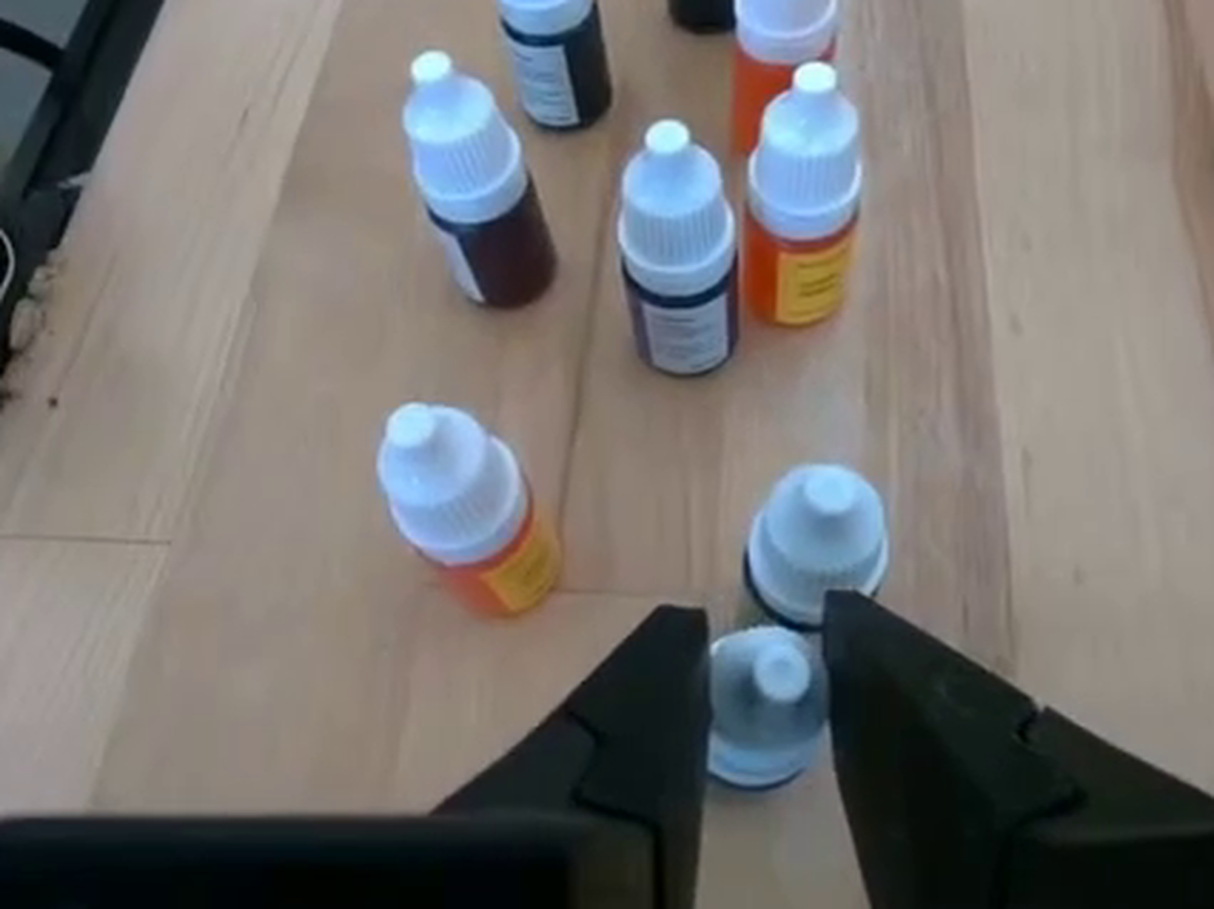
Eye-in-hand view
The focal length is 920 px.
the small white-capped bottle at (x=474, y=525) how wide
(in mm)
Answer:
17 millimeters
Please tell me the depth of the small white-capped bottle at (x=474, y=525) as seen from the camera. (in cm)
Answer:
12 centimeters
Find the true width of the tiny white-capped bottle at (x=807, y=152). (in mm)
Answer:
17 millimeters
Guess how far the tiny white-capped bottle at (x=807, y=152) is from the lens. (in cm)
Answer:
13 centimeters
